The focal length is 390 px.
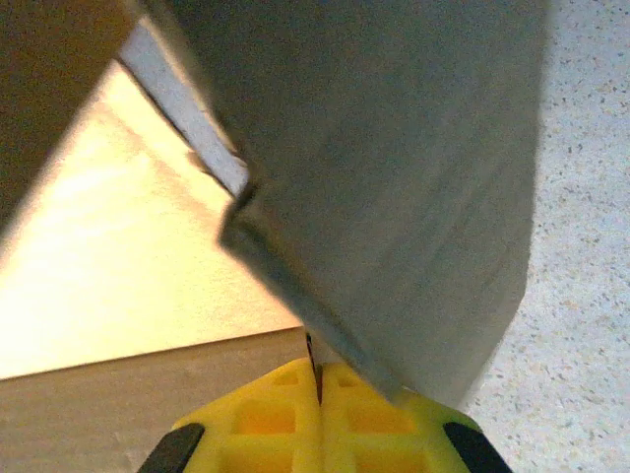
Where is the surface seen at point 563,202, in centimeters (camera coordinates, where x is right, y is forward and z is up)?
(16.5, 25.6, 2.5)

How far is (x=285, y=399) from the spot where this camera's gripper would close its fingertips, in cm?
2.3

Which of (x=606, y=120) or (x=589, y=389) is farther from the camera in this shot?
(x=606, y=120)

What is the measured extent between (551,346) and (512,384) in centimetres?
3.5

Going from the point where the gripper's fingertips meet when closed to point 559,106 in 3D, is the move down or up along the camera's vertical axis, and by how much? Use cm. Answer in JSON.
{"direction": "up", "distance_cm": 12.9}

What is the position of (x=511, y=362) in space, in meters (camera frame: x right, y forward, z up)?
(0.124, 0.244, -0.078)

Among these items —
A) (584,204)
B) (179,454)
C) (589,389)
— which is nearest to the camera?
(179,454)

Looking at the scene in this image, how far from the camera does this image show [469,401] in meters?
0.246

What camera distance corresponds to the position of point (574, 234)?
250 millimetres

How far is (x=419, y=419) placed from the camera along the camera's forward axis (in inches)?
2.53

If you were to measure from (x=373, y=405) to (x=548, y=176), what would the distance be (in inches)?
9.93

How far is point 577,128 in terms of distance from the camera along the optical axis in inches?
10.35

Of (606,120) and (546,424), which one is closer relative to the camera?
(546,424)

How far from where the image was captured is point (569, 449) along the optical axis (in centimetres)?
22.7

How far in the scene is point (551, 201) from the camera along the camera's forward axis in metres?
0.258

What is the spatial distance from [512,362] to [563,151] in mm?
147

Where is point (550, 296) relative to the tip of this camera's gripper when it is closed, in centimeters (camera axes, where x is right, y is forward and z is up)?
(15.0, 15.3, -0.1)

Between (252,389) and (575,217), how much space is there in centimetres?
25.8

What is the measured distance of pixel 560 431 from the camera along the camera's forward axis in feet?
0.754

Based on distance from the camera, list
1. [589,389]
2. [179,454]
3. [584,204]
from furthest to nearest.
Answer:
[584,204] > [589,389] > [179,454]

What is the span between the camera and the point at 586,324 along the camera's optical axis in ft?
0.780

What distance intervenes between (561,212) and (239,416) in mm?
262

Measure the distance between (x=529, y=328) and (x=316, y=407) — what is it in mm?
225

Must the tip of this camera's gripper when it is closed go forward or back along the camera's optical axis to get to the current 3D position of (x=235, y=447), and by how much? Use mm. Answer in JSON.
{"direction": "back", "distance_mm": 35}

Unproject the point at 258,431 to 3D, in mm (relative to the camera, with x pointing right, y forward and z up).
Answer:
(-11, 72, -36)

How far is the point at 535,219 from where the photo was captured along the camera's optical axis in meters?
0.258
